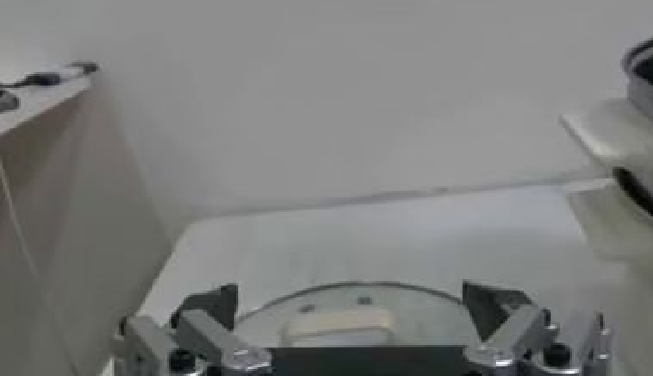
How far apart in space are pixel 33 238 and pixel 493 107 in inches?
25.30

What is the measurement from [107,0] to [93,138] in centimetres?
17.7

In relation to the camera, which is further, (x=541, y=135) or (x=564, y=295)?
(x=541, y=135)

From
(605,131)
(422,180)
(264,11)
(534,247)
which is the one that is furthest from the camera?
(422,180)

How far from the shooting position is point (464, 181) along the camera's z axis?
723 millimetres

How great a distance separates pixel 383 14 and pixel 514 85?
0.582 feet

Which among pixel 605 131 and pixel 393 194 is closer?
pixel 605 131

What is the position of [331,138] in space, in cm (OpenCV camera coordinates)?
(0.6, -6.2, 71.3)

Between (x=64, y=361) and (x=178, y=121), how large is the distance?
1.430ft

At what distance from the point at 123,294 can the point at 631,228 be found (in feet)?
2.247

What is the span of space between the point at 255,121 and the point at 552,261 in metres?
0.376

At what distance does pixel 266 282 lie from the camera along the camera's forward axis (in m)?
0.592

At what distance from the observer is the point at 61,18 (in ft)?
2.218

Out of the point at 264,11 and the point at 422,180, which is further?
the point at 422,180

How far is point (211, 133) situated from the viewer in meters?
0.719

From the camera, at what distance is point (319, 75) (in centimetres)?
68.4

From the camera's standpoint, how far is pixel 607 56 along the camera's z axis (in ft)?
2.152

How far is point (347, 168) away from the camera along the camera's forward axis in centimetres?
72.6

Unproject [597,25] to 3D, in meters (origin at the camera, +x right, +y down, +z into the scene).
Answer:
(0.309, -0.186, 0.643)

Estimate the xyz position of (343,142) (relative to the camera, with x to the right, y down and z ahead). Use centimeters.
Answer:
(2.1, -5.8, 71.3)

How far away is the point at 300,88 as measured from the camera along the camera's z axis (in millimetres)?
691

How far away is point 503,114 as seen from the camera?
68.8 cm

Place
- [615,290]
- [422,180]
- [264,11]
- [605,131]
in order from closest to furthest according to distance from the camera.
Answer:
[605,131]
[615,290]
[264,11]
[422,180]
